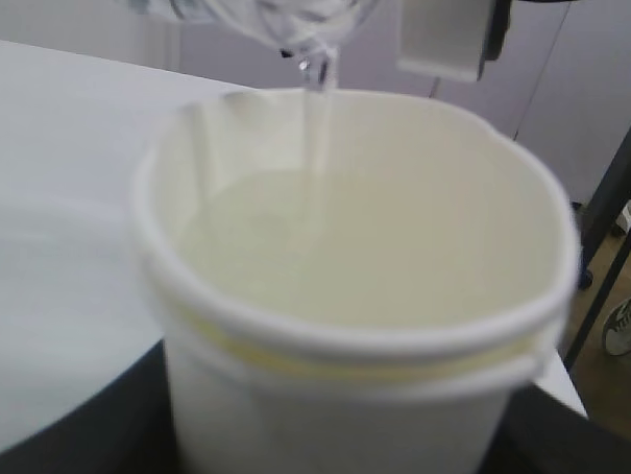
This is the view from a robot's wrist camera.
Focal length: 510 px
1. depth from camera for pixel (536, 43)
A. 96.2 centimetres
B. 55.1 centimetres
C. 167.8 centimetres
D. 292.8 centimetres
C.
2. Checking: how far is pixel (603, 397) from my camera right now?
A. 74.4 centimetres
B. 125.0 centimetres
B.
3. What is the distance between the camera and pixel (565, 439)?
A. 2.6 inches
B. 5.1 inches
A.
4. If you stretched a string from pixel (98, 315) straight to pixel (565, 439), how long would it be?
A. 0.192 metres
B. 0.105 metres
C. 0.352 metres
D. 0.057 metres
A.
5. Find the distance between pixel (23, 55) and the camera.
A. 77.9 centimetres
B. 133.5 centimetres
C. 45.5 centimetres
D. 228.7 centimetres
C.
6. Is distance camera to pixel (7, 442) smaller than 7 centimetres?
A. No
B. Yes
A.
